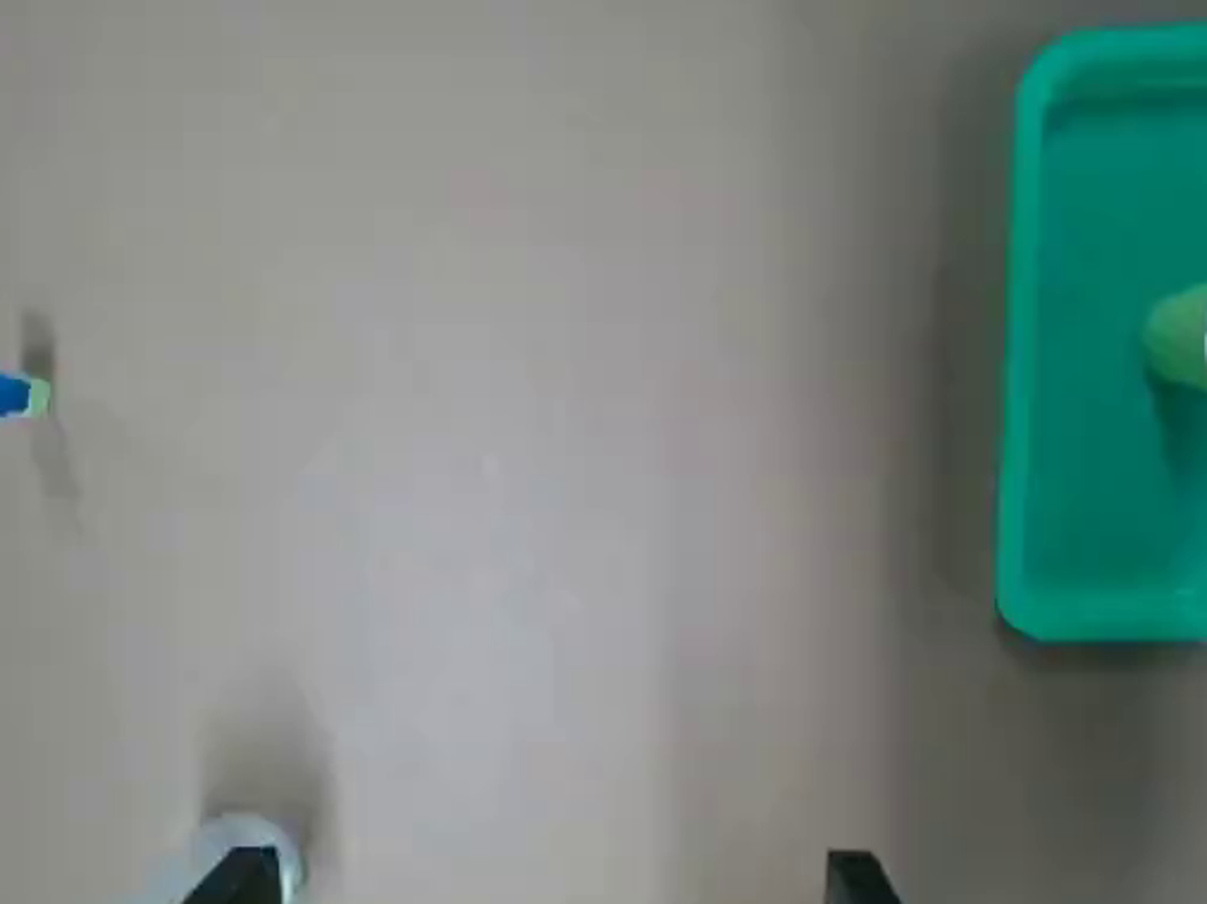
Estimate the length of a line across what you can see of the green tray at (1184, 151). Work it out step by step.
True size ≈ 33.6 cm
Edges: (1181, 27), (1181, 638)
Apparent size = 638 − 27 = 611 px
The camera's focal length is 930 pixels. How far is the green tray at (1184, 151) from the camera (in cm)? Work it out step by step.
Depth = focal length × true size / apparent size = 930 × 33.6 / 611 = 51.1 cm
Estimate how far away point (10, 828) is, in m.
0.66
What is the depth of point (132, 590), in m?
0.61
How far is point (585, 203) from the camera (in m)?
0.54
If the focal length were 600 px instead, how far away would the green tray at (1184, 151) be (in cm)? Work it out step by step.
Depth = focal length × true size / apparent size = 600 × 33.6 / 611 = 33.0 cm
